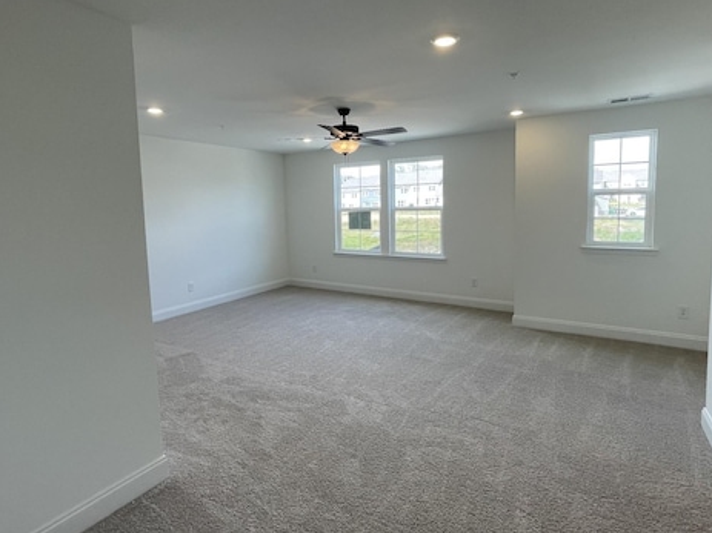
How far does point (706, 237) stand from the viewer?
4013mm

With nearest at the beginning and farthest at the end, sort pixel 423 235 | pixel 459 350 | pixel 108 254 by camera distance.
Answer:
1. pixel 108 254
2. pixel 459 350
3. pixel 423 235

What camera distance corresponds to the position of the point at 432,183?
6.14 m

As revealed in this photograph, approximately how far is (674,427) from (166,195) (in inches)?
231

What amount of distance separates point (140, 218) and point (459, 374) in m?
2.87

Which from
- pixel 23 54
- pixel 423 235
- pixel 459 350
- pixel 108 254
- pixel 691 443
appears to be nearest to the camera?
pixel 23 54

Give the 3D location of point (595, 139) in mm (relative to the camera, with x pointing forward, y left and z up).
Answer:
(4398, -2604, 1402)

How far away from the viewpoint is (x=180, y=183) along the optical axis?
5.79 meters

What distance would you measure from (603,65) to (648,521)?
9.10 feet

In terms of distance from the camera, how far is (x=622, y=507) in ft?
7.03

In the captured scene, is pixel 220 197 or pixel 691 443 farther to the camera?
pixel 220 197

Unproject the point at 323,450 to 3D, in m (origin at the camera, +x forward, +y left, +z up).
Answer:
(2.64, 0.20, -1.14)

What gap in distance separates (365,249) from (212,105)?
12.2 ft

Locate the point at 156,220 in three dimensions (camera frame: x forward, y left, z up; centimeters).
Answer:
(550, 270, 64)

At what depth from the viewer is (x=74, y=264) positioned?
1.94m

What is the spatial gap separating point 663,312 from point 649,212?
41.0 inches

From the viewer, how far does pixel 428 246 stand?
6.35 metres

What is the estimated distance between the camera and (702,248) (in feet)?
13.3

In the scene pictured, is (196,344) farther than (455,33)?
Yes

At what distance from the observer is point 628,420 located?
295 centimetres

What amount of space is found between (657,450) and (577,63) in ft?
8.39

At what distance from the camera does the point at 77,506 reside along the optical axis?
6.69ft
